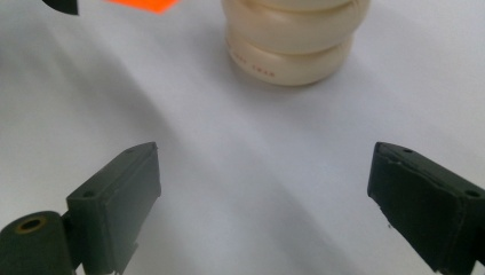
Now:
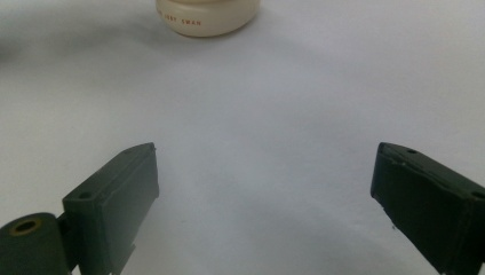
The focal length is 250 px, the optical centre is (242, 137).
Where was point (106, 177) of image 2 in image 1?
on the gripper
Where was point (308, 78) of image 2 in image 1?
hidden
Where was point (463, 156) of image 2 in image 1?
out of view
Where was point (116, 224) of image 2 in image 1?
on the gripper
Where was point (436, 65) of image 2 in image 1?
out of view
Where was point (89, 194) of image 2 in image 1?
on the gripper
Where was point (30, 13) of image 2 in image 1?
out of view
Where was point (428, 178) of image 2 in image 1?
on the gripper
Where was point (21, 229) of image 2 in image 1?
on the gripper
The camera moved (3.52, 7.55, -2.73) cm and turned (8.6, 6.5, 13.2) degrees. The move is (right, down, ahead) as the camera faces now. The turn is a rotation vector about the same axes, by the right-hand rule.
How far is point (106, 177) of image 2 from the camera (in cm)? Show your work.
Same point in image 1: it moves with the camera, so can't triangulate
Depth ≈ 7.0 cm
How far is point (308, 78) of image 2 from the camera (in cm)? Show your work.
Same point in image 1: hidden, so can't triangulate
Depth ≈ 19.3 cm
